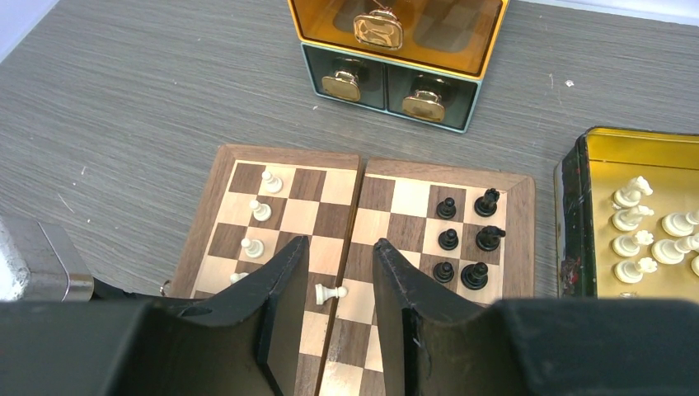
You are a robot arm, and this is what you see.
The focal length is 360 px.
Report the depth value at the point at <262, 71>. Tell me briefly.
Answer: Measured from the camera, the point at <262, 71> is 16.5 inches away.
From where the camera is, is the point at <627, 95> the more distant one compared to the point at <673, 202>? (yes/no)
Answer: yes
What is the direct line distance between the point at <673, 202> and the point at <76, 194>? Tell me briefly.
Answer: distance from the point at <673, 202> to the point at <76, 194> is roughly 22.7 inches
Give an estimate of the distance between the point at <262, 71> and the point at <627, 95>. Tell me briefly.
Answer: The straight-line distance between the point at <262, 71> and the point at <627, 95> is 15.1 inches.
